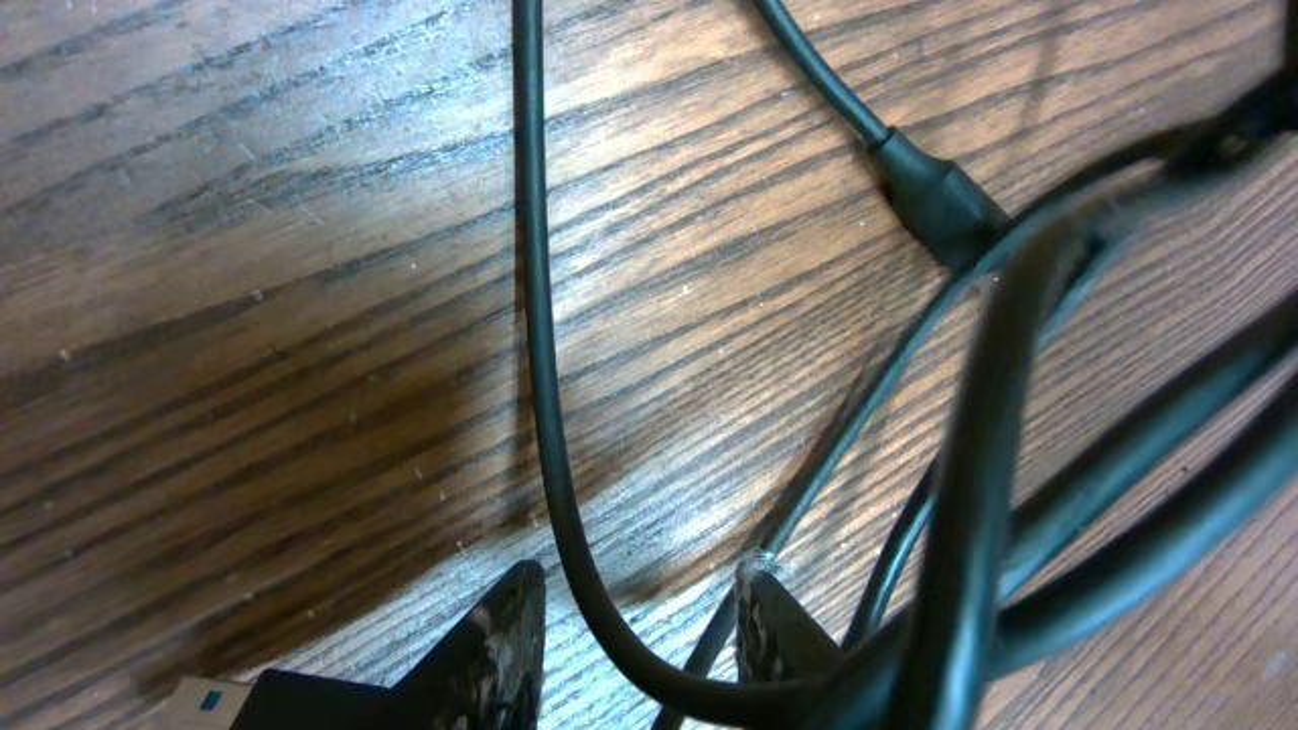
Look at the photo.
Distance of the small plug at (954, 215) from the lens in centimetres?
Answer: about 13.4 cm
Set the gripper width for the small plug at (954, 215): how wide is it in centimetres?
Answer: about 1.6 cm
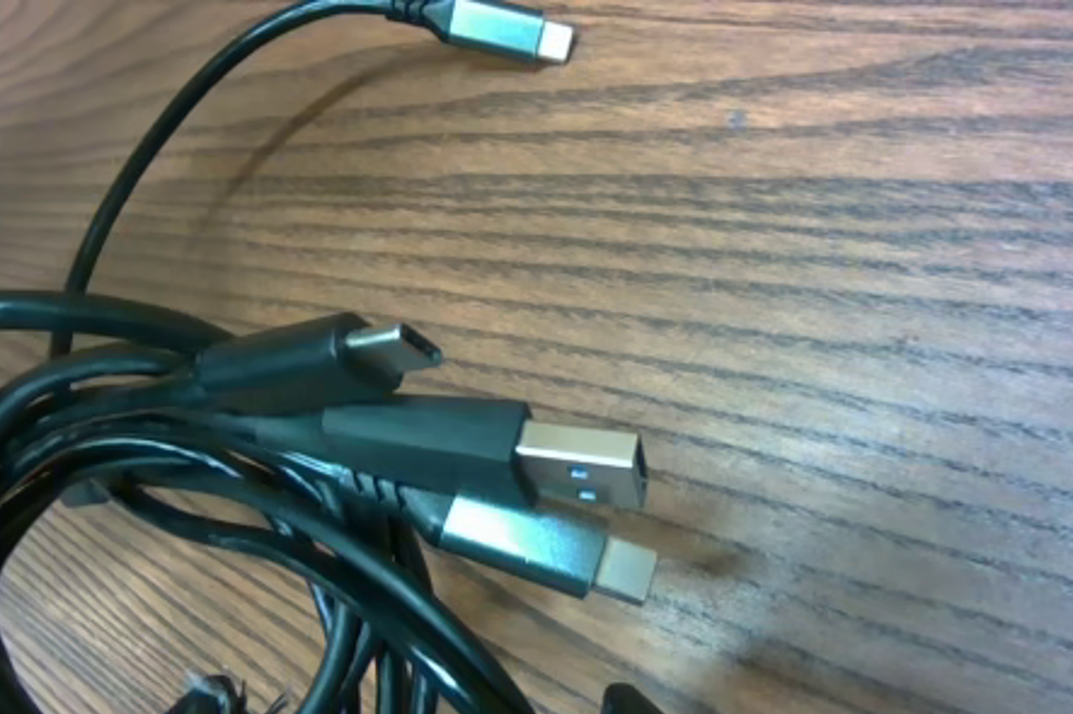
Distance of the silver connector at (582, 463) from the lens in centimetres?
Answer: about 8.7 cm
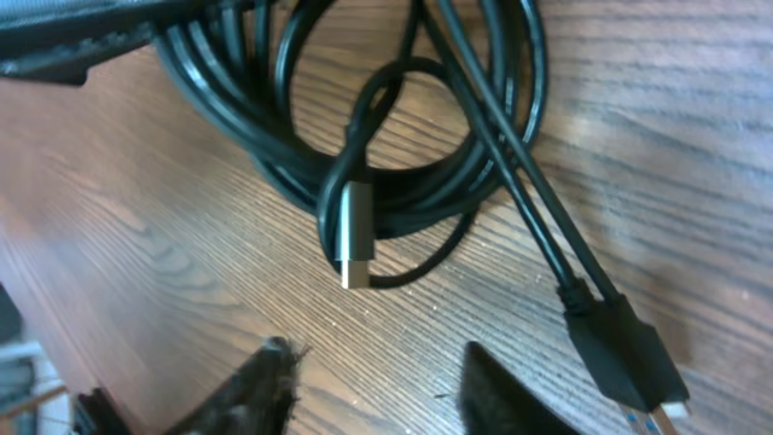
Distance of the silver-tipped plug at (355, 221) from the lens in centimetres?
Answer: about 10.5 cm
